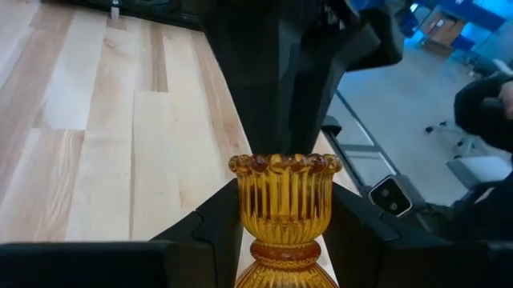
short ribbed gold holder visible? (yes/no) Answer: Yes.
